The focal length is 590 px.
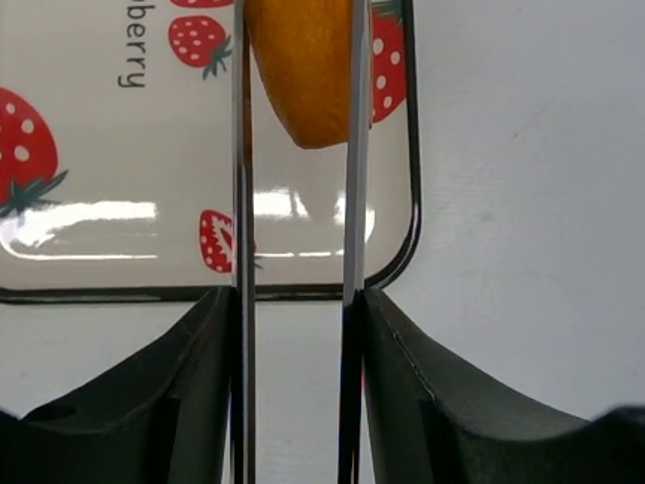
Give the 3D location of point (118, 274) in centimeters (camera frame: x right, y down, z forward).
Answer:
(-11.5, 1.8, 32.9)

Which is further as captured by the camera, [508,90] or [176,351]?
[508,90]

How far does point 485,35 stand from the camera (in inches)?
13.47

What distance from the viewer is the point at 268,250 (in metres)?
0.33

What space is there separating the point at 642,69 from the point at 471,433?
346 millimetres

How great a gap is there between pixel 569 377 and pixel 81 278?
0.905ft

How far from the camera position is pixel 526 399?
0.09m

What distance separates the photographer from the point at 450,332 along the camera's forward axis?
0.33m

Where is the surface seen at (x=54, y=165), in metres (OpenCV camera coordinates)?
(-0.156, -0.045, 0.333)

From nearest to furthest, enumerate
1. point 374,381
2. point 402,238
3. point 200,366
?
point 200,366, point 374,381, point 402,238

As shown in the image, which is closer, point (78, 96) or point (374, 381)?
point (374, 381)

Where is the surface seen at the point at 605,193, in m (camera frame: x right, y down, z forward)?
(0.160, -0.028, 0.335)

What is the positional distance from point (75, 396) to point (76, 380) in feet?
0.89

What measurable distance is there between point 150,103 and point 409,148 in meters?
0.15

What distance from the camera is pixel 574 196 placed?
0.34 metres

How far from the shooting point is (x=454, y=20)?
1.124 ft

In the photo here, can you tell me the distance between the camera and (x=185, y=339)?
0.11 metres

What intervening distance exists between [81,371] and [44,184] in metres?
0.11

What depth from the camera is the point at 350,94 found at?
185 millimetres

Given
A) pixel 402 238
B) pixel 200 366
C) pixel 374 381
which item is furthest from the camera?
pixel 402 238

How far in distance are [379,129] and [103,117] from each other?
0.16 metres

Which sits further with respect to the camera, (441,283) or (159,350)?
(441,283)

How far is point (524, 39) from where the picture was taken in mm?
342
